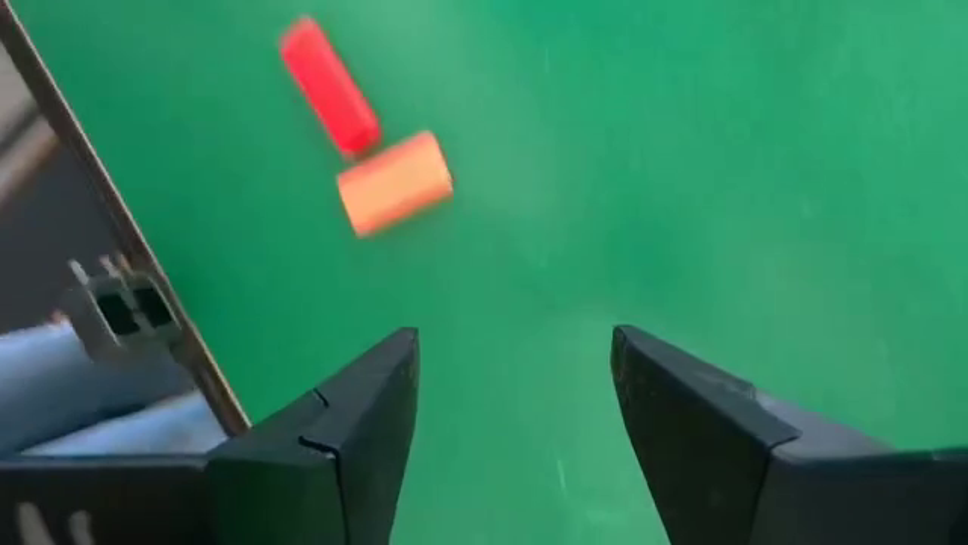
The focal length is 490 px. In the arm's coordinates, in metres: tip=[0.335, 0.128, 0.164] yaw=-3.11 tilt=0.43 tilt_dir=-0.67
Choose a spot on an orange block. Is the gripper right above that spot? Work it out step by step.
Orange block: at (395, 180)
Spot straight below the gripper: (603, 270)
Gap right in the image ≈ -0.120 m
Gap up in the image ≈ 0.051 m
Image right, in the arm's axes = (cos(yaw), sin(yaw)) = (cos(-3.11), sin(-3.11)) = (-1.000, -0.032)
Image up, in the arm's axes = (-sin(yaw), cos(yaw)) = (0.032, -1.000)
Move = gap right × image right + gap up × image up = -0.120 × (-1.000, -0.032) + 0.051 × (0.032, -1.000) = (0.122, -0.047) m
Target = tip + move = (0.335, 0.128) + (0.122, -0.047) = (0.457, 0.081) m
Length of the move = √(0.122² + (-0.047)²) = 0.131 m
Lined up (within 0.02 m)? 0.131 ≥ 0.02, so no
